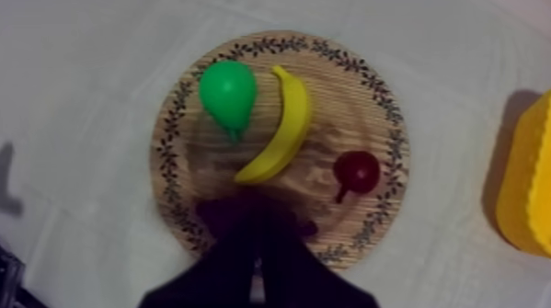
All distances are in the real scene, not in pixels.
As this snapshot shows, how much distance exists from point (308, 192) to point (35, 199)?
1.209 ft

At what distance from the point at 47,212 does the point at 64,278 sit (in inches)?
3.57

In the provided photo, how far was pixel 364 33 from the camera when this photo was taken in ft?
1.456

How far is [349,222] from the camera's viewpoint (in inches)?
15.67

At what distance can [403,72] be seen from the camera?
0.435 m

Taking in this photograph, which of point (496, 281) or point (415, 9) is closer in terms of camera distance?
point (496, 281)

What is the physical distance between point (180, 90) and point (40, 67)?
0.244 m

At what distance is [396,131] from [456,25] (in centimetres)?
20.4

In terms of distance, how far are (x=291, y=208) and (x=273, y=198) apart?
0.076 ft

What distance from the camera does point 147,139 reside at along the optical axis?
1.382ft

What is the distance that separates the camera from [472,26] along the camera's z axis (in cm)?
44.9

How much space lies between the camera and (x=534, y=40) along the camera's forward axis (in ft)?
1.472

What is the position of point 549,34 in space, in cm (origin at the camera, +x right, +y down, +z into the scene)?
(46.8, -20.2, 45.2)

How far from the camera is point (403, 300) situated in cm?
38.9

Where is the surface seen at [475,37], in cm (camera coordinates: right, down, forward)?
(29.4, -17.1, 44.6)

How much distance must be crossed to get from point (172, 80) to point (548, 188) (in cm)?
55.0

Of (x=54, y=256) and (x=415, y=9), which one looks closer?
(x=54, y=256)

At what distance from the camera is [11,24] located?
0.456m

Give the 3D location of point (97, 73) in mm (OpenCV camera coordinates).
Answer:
(-243, -110, 437)

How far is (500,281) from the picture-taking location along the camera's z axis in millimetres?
392

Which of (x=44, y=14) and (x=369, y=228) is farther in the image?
(x=44, y=14)
